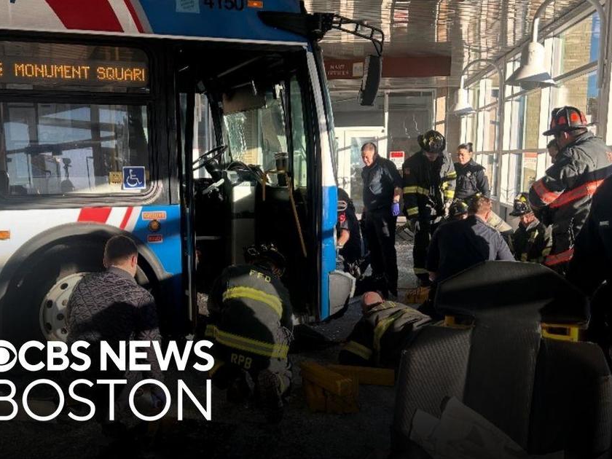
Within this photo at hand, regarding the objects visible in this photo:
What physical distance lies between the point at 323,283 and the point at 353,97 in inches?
582

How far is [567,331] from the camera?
2143mm

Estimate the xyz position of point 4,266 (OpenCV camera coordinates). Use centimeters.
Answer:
(-204, 25, 418)

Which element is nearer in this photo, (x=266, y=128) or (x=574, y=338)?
(x=574, y=338)

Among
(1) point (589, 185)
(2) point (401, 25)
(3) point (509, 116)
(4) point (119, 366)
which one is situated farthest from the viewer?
(3) point (509, 116)

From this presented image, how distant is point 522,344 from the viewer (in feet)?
6.96

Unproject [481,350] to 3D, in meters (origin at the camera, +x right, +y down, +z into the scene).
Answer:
(0.58, 0.40, 2.16)

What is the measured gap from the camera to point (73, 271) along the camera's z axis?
14.6 ft

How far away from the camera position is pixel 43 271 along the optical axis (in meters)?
4.38

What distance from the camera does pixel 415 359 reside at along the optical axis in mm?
2159

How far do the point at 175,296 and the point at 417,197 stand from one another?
4119 mm

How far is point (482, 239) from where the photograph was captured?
5.38 metres

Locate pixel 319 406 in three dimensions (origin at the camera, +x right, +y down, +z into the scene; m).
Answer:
(0.09, 1.16, 4.21)

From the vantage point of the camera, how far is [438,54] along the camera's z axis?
14198 mm

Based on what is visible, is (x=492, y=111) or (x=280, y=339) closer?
(x=280, y=339)

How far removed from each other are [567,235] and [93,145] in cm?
393

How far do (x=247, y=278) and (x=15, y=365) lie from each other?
2015mm

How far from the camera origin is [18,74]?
163 inches

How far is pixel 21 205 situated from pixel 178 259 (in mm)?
1163

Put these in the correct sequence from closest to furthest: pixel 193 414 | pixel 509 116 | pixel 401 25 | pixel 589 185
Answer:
pixel 193 414 → pixel 589 185 → pixel 401 25 → pixel 509 116

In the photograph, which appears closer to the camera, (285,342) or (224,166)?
(285,342)

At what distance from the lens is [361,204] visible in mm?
17780

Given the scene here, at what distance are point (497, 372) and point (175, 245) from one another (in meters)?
3.02
